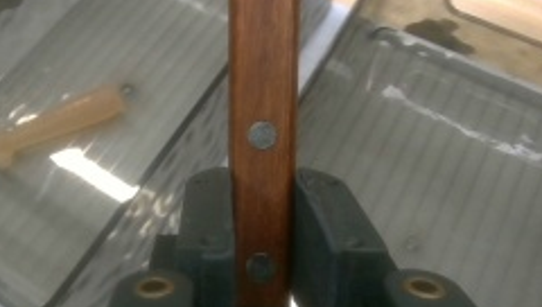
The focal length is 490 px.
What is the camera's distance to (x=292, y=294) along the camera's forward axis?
9.1 centimetres

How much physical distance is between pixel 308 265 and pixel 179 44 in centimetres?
25.6

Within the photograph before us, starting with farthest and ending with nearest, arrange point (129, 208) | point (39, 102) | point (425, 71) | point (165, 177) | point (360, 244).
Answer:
point (425, 71), point (39, 102), point (165, 177), point (129, 208), point (360, 244)

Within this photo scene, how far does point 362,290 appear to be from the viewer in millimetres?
72

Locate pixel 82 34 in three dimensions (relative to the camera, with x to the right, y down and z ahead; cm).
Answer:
(-12.3, -7.7, 31.2)

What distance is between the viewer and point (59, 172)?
0.267 m

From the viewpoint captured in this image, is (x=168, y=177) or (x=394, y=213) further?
(x=394, y=213)

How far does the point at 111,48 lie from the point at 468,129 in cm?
22.2

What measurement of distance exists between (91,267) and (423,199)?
179 millimetres

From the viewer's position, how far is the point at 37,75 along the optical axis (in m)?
0.296

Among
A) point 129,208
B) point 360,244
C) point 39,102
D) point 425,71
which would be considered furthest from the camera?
point 425,71

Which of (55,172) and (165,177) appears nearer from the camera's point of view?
(165,177)

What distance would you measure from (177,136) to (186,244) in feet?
0.435

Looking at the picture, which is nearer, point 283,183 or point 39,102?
point 283,183

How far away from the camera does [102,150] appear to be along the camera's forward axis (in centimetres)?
27.5

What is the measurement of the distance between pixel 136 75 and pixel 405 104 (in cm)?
16.4

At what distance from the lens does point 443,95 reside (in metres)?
0.307

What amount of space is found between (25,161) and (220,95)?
0.425 feet

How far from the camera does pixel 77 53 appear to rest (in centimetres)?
30.6

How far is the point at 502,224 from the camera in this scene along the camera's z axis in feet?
0.890

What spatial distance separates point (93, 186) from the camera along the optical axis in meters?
0.265

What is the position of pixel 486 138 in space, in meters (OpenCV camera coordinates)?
(0.122, -0.008, 0.295)

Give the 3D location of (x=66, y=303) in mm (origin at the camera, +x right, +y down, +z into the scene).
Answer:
(-76, 56, 174)
